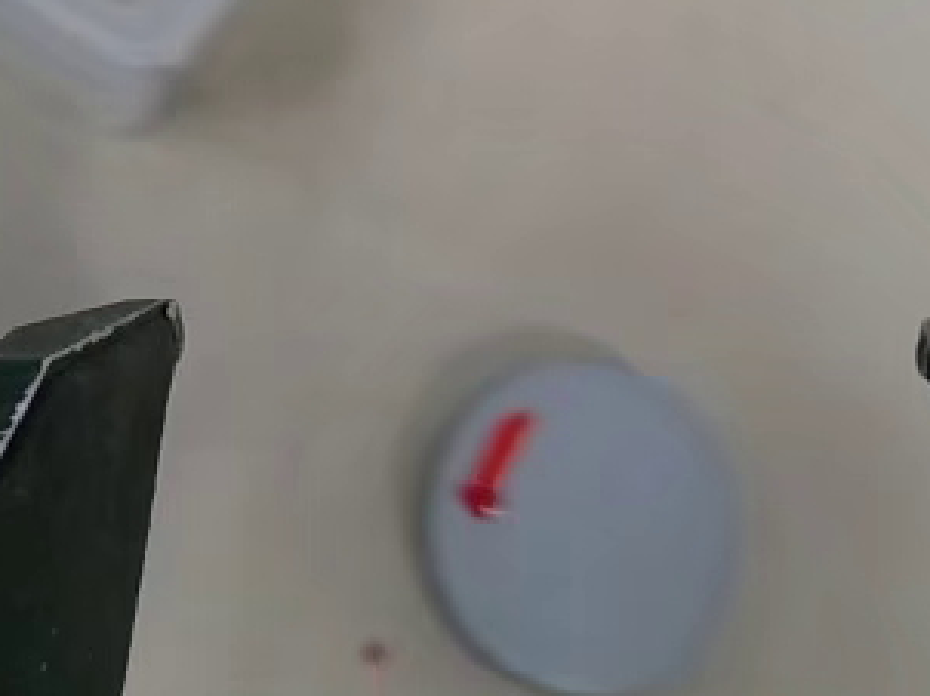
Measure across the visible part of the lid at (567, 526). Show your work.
True size ~ 4.7 cm
Opposite edges: (420, 526), (740, 526)
Size in pixels = 740 - 420 = 320 px
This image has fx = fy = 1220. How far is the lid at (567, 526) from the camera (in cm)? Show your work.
Depth = focal length * true size / size in pixels = 1220 * 4.7 / 320 = 17.9 cm
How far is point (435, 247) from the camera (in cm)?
18.3
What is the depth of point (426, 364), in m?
0.177
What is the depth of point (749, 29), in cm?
21.0
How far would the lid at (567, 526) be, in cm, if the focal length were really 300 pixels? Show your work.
Depth = focal length * true size / size in pixels = 300 * 4.7 / 320 = 4.4 cm
